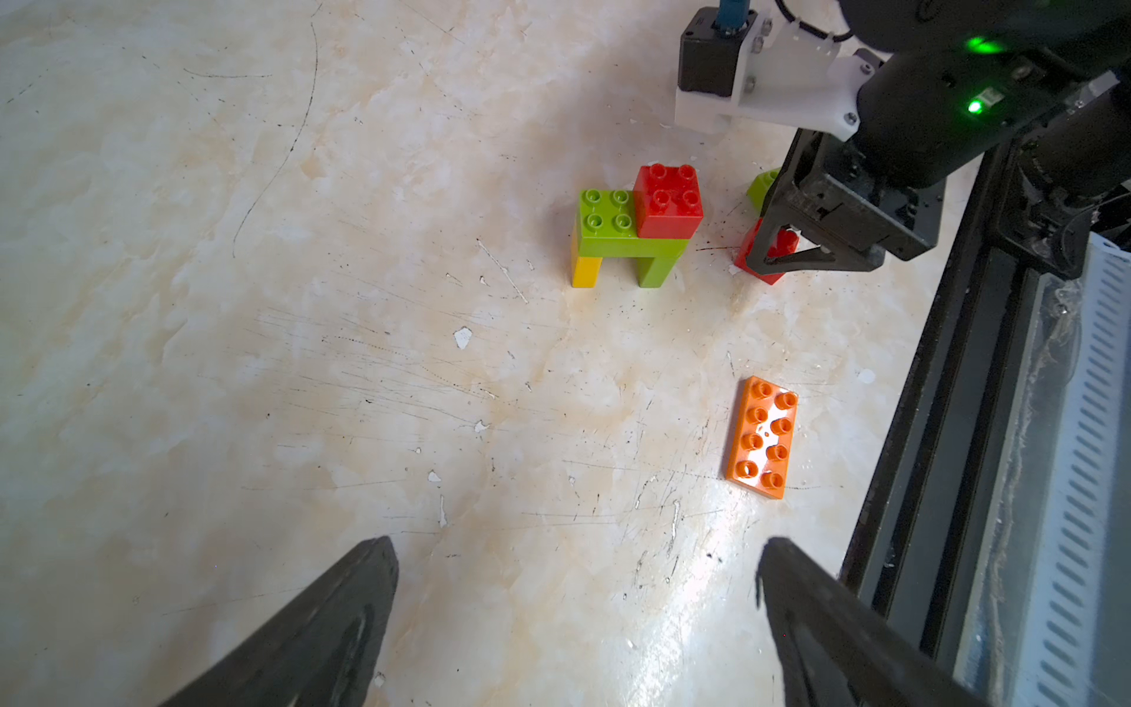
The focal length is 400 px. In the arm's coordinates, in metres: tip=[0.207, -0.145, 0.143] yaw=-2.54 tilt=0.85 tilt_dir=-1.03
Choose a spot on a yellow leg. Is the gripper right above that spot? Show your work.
Yellow leg: pixel (587, 266)
Where the gripper would land: (553, 531)
Error right in the image ≈ 0.019 m
Error up in the image ≈ 0.145 m
Image right, in the arm's axes = (cos(yaw), sin(yaw)) = (cos(-2.54), sin(-2.54)) = (-0.824, -0.566)
Image up, in the arm's axes = (-sin(yaw), cos(yaw)) = (0.566, -0.824)
Move = error right · image right + error up · image up = 0.019 · (-0.824, -0.566) + 0.145 · (0.566, -0.824) = (0.066, -0.130) m
Goal = tip + move = (0.207, -0.145) + (0.066, -0.130) = (0.273, -0.275) m
Length of the move = √(0.066² + (-0.130)²) = 0.146 m
Lined up (within 0.02 m)? 0.146 ≥ 0.02, so no
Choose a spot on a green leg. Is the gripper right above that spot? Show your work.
Green leg: pixel (654, 268)
Where the gripper would land: (553, 531)
Error right in the image ≈ 0.064 m
Error up in the image ≈ 0.146 m
Image right, in the arm's axes = (cos(yaw), sin(yaw)) = (cos(-2.54), sin(-2.54)) = (-0.824, -0.566)
Image up, in the arm's axes = (-sin(yaw), cos(yaw)) = (0.566, -0.824)
Move = error right · image right + error up · image up = 0.064 · (-0.824, -0.566) + 0.146 · (0.566, -0.824) = (0.030, -0.157) m
Goal = tip + move = (0.207, -0.145) + (0.030, -0.157) = (0.237, -0.302) m
Length of the move = √(0.030² + (-0.157)²) = 0.160 m
Lined up (within 0.02 m)? 0.160 ≥ 0.02, so no
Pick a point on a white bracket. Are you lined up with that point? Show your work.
White bracket: pixel (799, 84)
Where the gripper would land: (553, 531)
Error right in the image ≈ 0.116 m
Error up in the image ≈ 0.190 m
Image right, in the arm's axes = (cos(yaw), sin(yaw)) = (cos(-2.54), sin(-2.54)) = (-0.824, -0.566)
Image up, in the arm's axes = (-sin(yaw), cos(yaw)) = (0.566, -0.824)
Move = error right · image right + error up · image up = 0.116 · (-0.824, -0.566) + 0.190 · (0.566, -0.824) = (0.012, -0.222) m
Goal = tip + move = (0.207, -0.145) + (0.012, -0.222) = (0.219, -0.367) m
Length of the move = √(0.012² + (-0.222)²) = 0.222 m
Lined up (within 0.02 m)? 0.222 ≥ 0.02, so no
